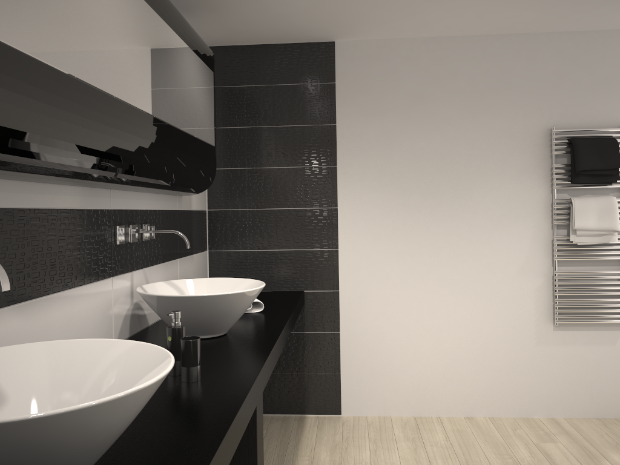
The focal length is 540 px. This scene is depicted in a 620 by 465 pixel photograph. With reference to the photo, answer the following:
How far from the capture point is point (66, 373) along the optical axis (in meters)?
1.31

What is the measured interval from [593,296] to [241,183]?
244 centimetres

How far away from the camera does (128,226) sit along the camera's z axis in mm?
2357

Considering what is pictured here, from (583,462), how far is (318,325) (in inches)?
67.0

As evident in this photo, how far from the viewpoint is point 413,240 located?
3580mm

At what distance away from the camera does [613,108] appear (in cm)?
349

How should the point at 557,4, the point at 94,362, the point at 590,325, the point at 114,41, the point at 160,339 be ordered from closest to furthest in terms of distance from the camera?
the point at 94,362, the point at 114,41, the point at 160,339, the point at 557,4, the point at 590,325

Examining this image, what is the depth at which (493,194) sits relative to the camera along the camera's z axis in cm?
354

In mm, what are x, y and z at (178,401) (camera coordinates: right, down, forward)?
(-372, 530, 1521)

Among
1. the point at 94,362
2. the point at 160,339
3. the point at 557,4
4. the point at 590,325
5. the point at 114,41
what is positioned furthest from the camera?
the point at 590,325

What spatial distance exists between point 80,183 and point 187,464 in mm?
1068

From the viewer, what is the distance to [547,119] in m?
3.52

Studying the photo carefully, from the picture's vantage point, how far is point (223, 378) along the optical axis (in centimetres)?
173

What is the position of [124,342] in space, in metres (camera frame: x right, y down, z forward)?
(-0.47, 0.32, 1.35)

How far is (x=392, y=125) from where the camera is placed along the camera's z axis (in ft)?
11.8

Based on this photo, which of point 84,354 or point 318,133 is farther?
point 318,133

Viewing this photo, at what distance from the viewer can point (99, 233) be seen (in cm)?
208

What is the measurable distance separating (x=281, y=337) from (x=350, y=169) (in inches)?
60.8

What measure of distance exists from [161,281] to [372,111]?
5.84 feet

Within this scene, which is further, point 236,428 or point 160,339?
point 160,339

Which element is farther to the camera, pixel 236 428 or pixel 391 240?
pixel 391 240

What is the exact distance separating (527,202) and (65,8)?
3018 mm

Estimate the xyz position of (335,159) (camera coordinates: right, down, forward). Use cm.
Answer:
(17, -37, 361)
